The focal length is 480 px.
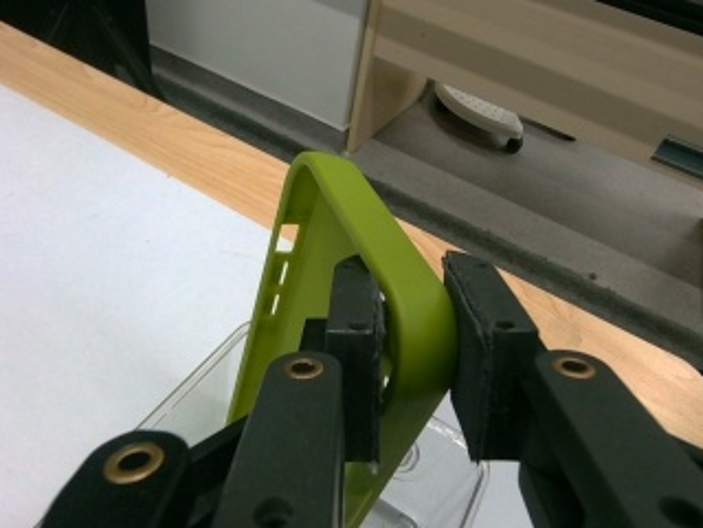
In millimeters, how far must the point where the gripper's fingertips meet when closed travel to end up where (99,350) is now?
193

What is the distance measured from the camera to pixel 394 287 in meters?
0.090

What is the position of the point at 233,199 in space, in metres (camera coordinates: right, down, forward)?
(-0.091, -0.050, 0.374)

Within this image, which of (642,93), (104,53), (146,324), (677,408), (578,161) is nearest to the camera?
(146,324)

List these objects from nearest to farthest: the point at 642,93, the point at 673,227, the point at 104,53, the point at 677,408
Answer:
the point at 677,408
the point at 642,93
the point at 104,53
the point at 673,227

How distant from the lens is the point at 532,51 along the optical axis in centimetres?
112.3

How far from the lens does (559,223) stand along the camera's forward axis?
150.0cm

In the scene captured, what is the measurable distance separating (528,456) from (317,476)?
0.125 feet

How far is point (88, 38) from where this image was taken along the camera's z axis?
1.398 metres

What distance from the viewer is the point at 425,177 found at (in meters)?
1.569

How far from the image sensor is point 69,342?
24.3 centimetres

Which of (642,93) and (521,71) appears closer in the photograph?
(642,93)

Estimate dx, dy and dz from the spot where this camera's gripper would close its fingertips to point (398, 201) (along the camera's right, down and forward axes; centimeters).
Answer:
(13.3, -19.8, 134.3)

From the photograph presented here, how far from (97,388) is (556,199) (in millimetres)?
1624

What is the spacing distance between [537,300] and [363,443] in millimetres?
297

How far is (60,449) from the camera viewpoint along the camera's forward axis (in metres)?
0.206

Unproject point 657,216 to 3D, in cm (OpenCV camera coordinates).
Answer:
(107.4, -16.6, 162.4)

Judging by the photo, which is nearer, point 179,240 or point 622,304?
point 179,240

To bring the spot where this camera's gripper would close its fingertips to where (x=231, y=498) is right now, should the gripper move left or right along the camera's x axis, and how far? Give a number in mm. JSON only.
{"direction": "left", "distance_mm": 25}

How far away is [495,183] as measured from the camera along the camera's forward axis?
5.266ft

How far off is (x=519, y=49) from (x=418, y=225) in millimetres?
525

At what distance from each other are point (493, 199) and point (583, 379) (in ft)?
5.097

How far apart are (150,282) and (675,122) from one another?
119.7cm

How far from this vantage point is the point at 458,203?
1493mm

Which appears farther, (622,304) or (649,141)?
(622,304)

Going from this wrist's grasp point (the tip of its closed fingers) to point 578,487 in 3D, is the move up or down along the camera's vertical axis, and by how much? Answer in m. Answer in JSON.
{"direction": "down", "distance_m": 0.019}

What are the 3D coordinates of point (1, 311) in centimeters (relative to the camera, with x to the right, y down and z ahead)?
(-17.9, 2.4, 24.9)
